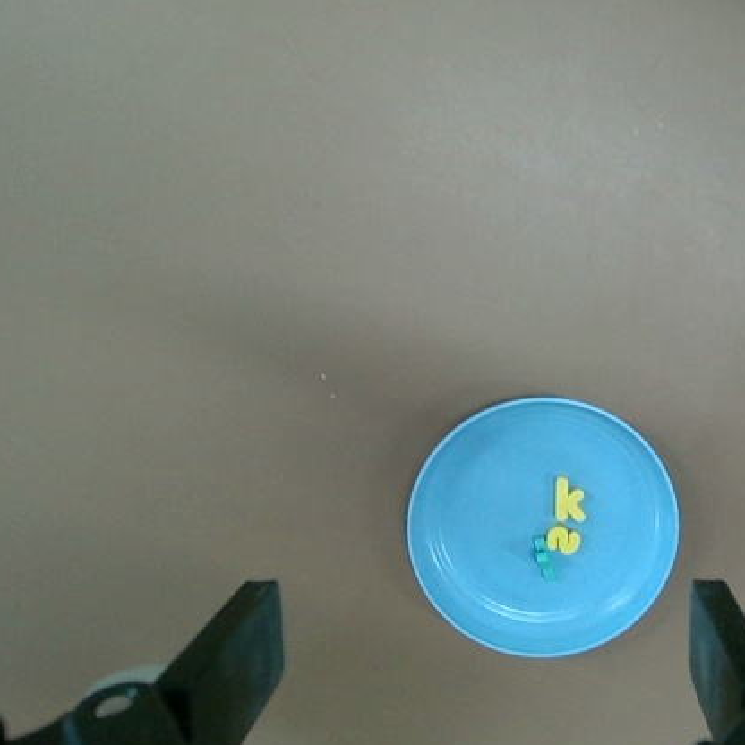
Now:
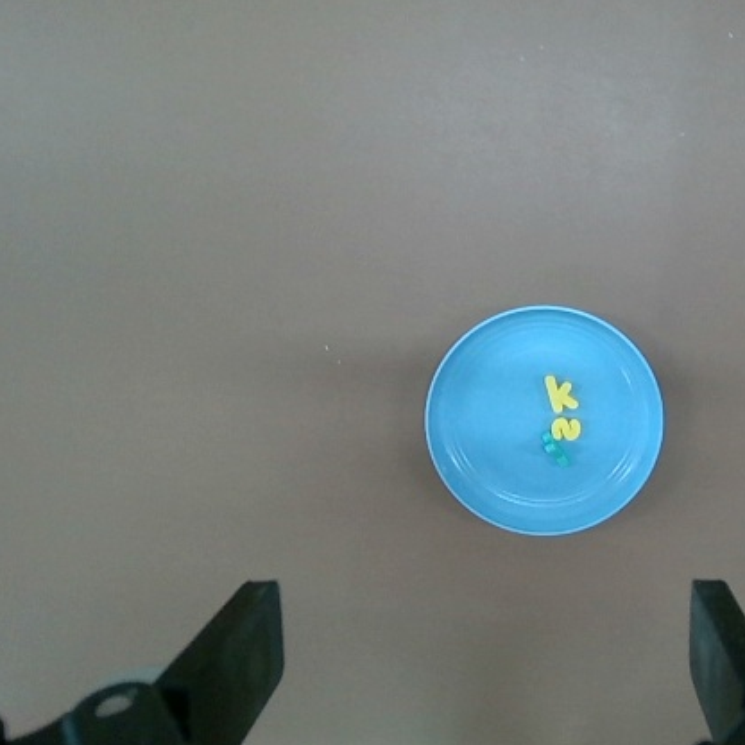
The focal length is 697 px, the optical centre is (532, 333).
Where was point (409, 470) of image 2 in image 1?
[374, 537]
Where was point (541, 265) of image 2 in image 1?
[589, 356]
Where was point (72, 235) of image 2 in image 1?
[67, 166]
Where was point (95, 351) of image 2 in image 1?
[51, 305]
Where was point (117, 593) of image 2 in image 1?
out of view
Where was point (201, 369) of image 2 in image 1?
[170, 360]
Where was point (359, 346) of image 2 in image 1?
[360, 386]
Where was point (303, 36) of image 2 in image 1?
[405, 31]
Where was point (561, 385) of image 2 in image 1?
[572, 492]
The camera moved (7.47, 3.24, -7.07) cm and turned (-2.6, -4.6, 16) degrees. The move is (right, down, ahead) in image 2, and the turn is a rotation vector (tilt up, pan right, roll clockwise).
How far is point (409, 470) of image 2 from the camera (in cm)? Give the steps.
In image 1: (374, 537)
Lens distortion: small
With the camera's turn undone = (374, 537) rotated by (2.6, 4.6, -16) degrees = (489, 528)
Shift in x = 489 - 409 = 80 px
Pixels from centre = 489 - 532 = -43 px
Depth = (focal length · move right - pixels from centre · move ahead) / shift = (697 · 7.47 - (-43) · (-7.07)) / 80 = (5206.59 - 304.01) / 80 = 4902.58 / 80 = 61.3 cm
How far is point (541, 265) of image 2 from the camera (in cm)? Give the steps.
In image 1: (589, 356)
Lens distortion: small
With the camera's turn undone = (589, 356) rotated by (2.6, 4.6, -16) degrees = (645, 300)
Shift in x = 645 - 541 = 104 px
Pixels from centre = 645 - 532 = 113 px
Depth = (focal length · move right - pixels from centre · move ahead) / shift = (697 · 7.47 - 113 · (-7.07)) / 104 = (5206.59 - (-798.91)) / 104 = 6005.5 / 104 = 57.7 cm
